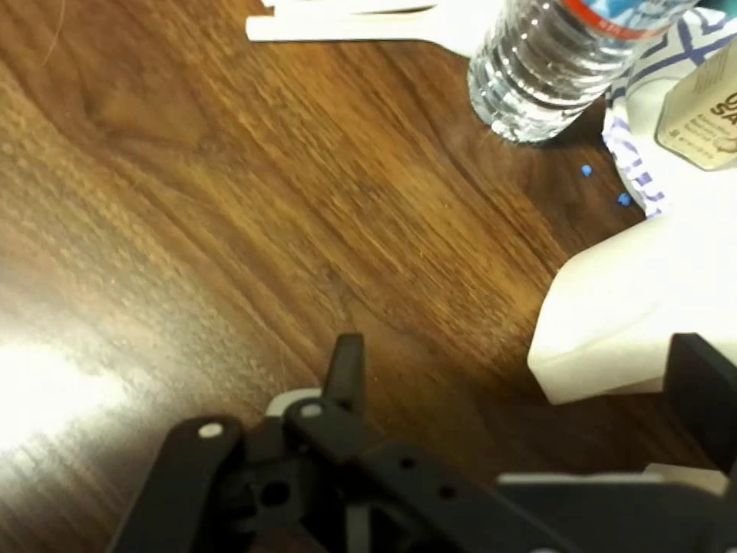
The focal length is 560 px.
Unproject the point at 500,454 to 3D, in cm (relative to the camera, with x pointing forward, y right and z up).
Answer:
(26.5, 6.3, -8.5)

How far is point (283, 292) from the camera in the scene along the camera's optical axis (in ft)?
0.858

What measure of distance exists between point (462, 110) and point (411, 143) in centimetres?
3.6

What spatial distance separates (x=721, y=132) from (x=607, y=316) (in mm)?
145

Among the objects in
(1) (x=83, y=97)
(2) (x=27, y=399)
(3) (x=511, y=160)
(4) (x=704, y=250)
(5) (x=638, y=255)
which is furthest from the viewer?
(3) (x=511, y=160)

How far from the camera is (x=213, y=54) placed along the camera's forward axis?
279 millimetres

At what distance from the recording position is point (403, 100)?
0.959 feet

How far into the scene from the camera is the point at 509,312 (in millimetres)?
280

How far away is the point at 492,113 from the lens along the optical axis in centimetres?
28.3

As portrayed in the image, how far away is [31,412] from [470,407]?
0.185 metres

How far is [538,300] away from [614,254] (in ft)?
0.197

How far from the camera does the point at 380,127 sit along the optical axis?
0.287 metres

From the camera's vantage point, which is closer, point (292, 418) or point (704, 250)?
point (292, 418)

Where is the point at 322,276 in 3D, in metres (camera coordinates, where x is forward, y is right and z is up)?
(0.266, -0.021, 0.000)

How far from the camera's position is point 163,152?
26.5cm

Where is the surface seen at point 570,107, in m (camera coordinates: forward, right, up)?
(0.261, 0.096, 0.080)

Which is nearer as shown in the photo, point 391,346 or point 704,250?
point 704,250

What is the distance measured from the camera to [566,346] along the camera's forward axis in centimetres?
22.7

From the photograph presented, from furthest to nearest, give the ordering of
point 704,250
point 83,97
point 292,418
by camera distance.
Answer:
point 83,97
point 704,250
point 292,418

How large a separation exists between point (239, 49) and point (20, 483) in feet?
0.693

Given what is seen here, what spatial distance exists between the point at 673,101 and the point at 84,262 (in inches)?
12.10

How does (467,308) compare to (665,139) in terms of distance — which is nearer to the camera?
(467,308)

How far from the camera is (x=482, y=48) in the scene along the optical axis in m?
0.275
